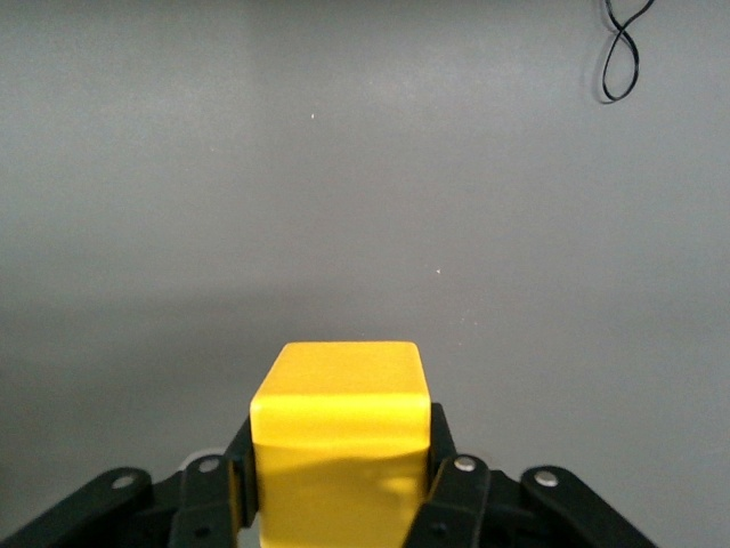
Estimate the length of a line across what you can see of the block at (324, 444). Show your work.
Real span: about 4.7 cm
Endpoints: (253, 444), (430, 444)
Span in pixels = 430 - 253 = 177 px
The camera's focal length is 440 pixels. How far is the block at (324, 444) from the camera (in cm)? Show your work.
Distance = focal length * real span / span in pixels = 440 * 4.7 / 177 = 11.7 cm
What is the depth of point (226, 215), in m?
0.53
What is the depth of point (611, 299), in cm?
56.4
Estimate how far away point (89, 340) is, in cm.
56.5
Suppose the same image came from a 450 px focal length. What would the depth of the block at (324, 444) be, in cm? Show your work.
Distance = focal length * real span / span in pixels = 450 * 4.7 / 177 = 11.9 cm
